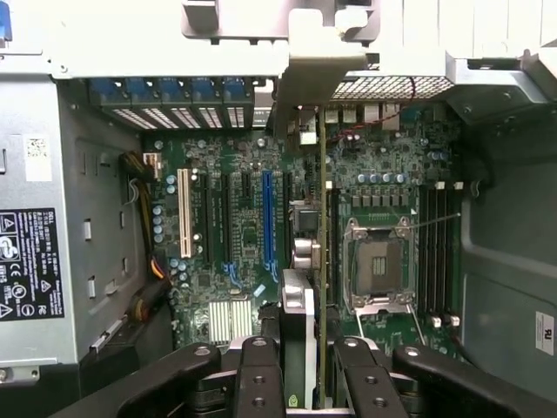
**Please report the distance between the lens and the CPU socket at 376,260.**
The depth is 35.9 cm.

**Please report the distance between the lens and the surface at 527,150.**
The depth is 27.1 cm.

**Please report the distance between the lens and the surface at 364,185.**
The depth is 35.3 cm.

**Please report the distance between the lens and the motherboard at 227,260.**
The depth is 34.5 cm.

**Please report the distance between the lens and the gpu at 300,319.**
The depth is 12.0 cm.

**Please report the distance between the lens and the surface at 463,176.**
The depth is 35.6 cm.

